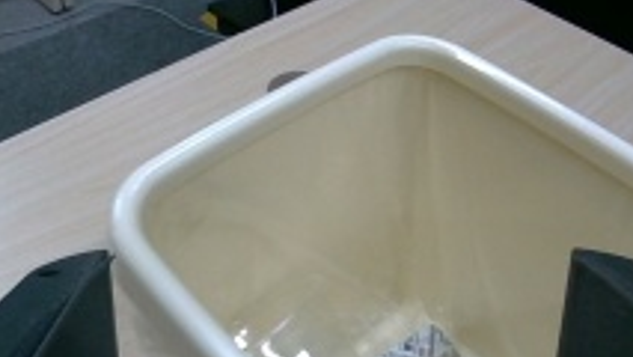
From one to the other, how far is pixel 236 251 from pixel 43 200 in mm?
196

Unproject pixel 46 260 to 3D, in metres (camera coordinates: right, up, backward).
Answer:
(-0.150, -0.045, -0.348)

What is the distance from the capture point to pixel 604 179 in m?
0.227

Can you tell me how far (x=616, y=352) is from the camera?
84 mm

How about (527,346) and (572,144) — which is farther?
(527,346)

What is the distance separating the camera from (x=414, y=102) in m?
0.268

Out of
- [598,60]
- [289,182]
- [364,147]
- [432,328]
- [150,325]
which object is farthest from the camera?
[598,60]

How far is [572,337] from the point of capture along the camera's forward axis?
0.094m

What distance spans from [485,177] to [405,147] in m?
0.037

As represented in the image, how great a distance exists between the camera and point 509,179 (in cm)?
25.9

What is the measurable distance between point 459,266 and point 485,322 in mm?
30

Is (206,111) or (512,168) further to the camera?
(206,111)

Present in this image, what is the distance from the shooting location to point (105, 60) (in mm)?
1570

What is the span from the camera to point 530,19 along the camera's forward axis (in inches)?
22.62

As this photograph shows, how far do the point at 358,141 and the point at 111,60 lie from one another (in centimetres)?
142.9

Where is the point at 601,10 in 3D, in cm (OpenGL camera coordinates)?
(46.9, 27.3, -111.3)

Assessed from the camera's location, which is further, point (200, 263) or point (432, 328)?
point (432, 328)

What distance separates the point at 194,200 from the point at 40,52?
5.047 ft

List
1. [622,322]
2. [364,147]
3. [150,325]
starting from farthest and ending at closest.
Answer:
1. [364,147]
2. [150,325]
3. [622,322]

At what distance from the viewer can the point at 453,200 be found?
28.7cm

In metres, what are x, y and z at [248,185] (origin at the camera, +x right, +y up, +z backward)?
(-0.024, -0.003, -0.224)

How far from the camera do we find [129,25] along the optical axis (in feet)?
5.525

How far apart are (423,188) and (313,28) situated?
0.276 m
